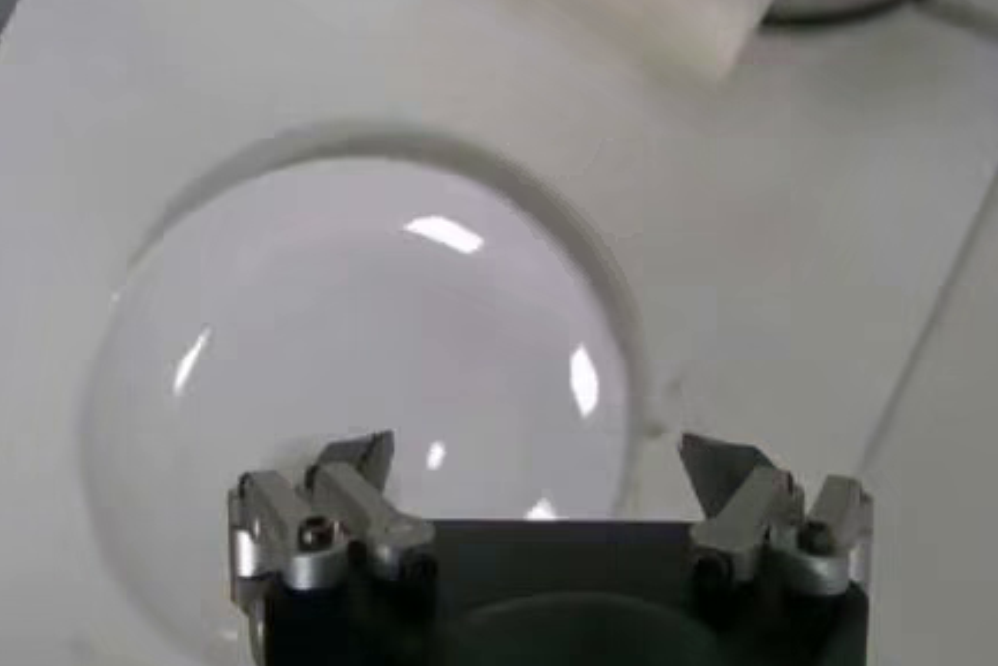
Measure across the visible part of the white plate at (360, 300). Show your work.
Physical span ≈ 30.3 cm
Edges: (88, 491), (587, 281)
Span in the image = √((587 - 88)² + (491 - 281)²) = 541 px
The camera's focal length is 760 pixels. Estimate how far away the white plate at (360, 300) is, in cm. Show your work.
Depth = focal length × physical span / span in the image = 760 × 30.3 / 541 = 42.6 cm
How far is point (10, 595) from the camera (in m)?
0.428
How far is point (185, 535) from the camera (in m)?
0.432
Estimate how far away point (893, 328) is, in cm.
51.6
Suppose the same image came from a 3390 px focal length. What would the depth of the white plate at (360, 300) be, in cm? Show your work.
Depth = focal length × physical span / span in the image = 3390 × 30.3 / 541 = 189.9 cm
